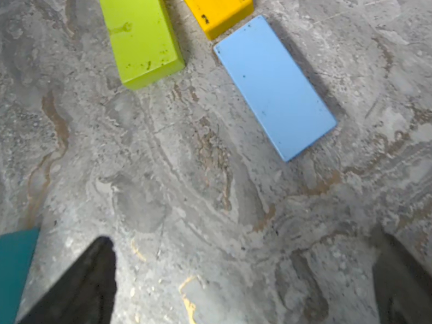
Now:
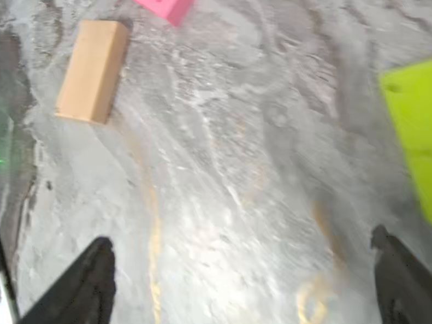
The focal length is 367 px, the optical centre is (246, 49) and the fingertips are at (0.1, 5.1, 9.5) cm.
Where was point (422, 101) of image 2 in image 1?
out of view
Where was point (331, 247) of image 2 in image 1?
[56, 129]
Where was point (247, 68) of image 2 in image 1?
out of view
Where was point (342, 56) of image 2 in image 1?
out of view
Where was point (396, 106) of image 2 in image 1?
out of view
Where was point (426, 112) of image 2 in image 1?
out of view
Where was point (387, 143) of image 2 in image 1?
[104, 33]
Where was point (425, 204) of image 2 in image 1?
[120, 69]
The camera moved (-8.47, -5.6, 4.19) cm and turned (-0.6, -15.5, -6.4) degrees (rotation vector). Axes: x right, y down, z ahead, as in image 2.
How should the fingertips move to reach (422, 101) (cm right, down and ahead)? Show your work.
Match in image 1: out of view, so can't triangulate
Depth by eye ≈ 16.1 cm
Right of the camera ≈ 7.8 cm
Down from the camera ≈ 2.1 cm
From the fingertips = (right, down, depth) − fingertips = (7.8, 2.1, 16.1) − (0.1, 5.1, 9.5) = (7.7, -3.0, 6.6) cm
Would the fingertips close on that exact spot? no
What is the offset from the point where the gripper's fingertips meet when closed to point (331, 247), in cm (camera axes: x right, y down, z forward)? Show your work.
Match in image 1: (56, 129)
Lens distortion: small
Corrected for the turn = (56, 129) rotated by (0.6, 15.5, 6.4) degrees = (162, 103)
Parallax in x = 162 − 331 = -169 px
Pixels from centre = 162 − 246 = -84 px
Depth = (focal length × move right − pixels from centre × move ahead) / parallax = (367 × (-8.47) − (-84) × 4.19) / (-169) = (-3108.49 − (-351.96)) / (-169) = -2756.53 / (-169) = 16.3 cm
Right of the camera ≈ 3.8 cm
Down from the camera ≈ 8.2 cm
From the fingertips = (right, down, depth) − fingertips = (3.8, 8.2, 16.3) − (0.1, 5.1, 9.5) = (3.7, 3.1, 6.8) cm
Would the fingertips close on that exact spot? no
